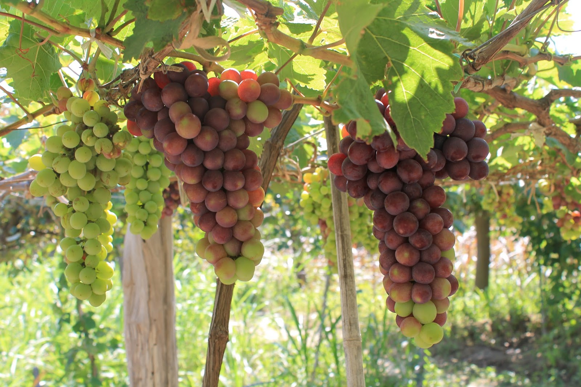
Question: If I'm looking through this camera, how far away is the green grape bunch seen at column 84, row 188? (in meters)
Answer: 0.724 meters.

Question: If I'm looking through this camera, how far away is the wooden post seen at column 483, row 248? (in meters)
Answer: 4.575 meters.

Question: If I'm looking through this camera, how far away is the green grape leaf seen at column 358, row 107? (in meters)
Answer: 0.606 meters.

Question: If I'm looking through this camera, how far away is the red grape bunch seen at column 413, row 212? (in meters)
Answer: 0.692 meters.

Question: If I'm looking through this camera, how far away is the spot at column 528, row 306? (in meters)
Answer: 4.113 meters.

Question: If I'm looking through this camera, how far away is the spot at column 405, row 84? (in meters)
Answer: 0.675 meters.

